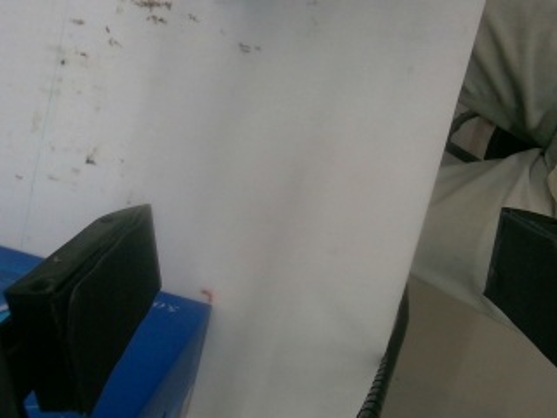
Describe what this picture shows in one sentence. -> Two dark gripper fingers are held over a white surface with dark specks on it, with a blue box at the lower left, a black cable near the surface's edge, and what looks like a person in light-coloured clothes on the right.
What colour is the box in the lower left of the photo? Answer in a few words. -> Blue
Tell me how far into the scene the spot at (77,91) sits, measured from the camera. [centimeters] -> 28.7 centimetres
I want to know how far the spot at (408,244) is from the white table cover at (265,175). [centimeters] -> 12.1 centimetres
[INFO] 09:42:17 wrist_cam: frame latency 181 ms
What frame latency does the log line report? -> The log line reports a frame latency of 181 ms.
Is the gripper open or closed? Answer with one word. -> Open
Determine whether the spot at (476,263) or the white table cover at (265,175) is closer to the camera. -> the white table cover at (265,175)
